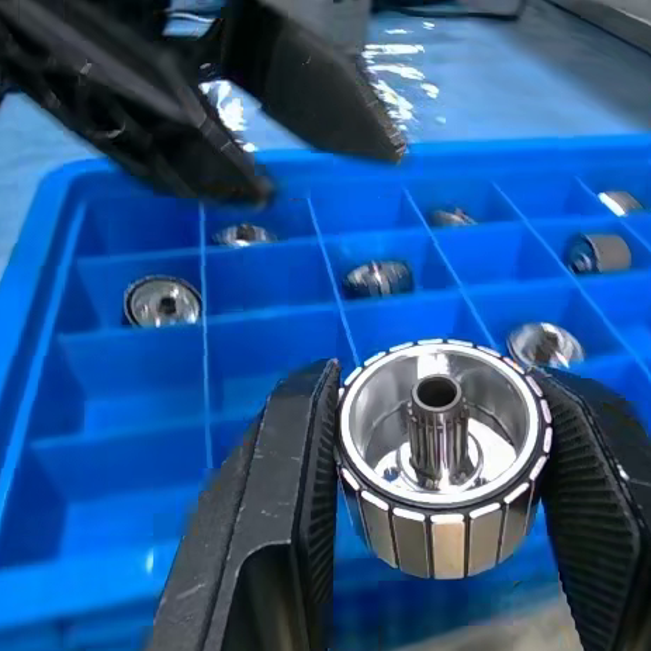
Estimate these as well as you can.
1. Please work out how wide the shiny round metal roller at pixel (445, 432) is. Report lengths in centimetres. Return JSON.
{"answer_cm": 3.1}
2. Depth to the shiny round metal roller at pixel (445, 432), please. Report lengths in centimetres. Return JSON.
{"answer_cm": 8.3}
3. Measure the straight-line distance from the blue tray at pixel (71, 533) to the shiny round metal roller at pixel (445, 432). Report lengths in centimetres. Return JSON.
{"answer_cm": 14.5}
